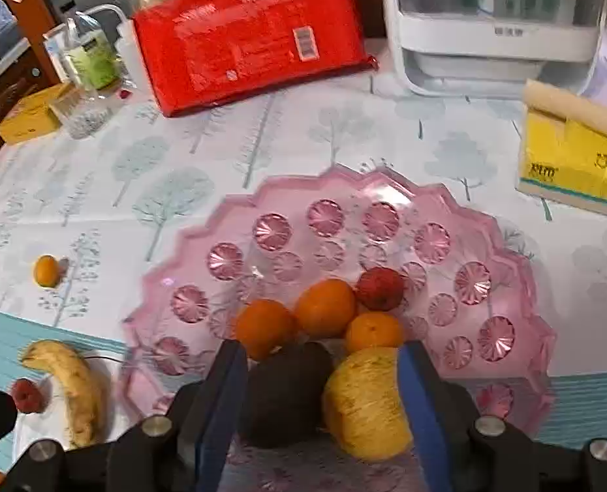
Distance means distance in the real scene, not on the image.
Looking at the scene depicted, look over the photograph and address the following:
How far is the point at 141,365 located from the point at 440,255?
0.729 ft

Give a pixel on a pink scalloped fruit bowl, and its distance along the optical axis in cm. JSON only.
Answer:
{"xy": [515, 277], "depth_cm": 22.4}

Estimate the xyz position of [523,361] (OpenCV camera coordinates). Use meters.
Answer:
(0.129, 0.069, 0.203)

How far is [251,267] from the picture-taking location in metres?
0.311

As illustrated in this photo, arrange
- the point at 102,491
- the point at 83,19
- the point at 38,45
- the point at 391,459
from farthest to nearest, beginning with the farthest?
the point at 38,45 > the point at 83,19 > the point at 391,459 > the point at 102,491

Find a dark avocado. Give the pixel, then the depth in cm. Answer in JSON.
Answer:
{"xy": [284, 403], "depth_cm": 22.7}

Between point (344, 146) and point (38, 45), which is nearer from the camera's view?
point (344, 146)

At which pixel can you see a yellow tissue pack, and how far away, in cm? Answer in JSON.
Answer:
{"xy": [583, 162], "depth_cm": 27.9}

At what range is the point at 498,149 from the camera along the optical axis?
0.372 metres

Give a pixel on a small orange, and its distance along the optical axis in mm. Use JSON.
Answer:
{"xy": [45, 270], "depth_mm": 378}

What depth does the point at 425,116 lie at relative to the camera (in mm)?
422

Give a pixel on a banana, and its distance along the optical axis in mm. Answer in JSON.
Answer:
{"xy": [73, 395], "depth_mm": 277}

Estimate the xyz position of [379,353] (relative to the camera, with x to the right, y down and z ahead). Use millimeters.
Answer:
(41, 58, 208)

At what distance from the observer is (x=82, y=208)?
1.505ft

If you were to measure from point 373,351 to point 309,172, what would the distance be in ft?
0.777

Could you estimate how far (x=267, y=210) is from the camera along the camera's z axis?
31.0 centimetres

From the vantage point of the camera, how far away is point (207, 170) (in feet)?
1.445

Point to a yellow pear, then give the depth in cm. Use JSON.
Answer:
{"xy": [365, 408], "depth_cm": 19.0}

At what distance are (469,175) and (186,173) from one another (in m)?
0.310

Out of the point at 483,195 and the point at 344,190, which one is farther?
the point at 483,195

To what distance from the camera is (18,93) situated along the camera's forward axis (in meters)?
1.289

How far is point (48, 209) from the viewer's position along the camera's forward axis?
478 millimetres

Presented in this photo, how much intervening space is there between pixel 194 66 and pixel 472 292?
1.379 feet
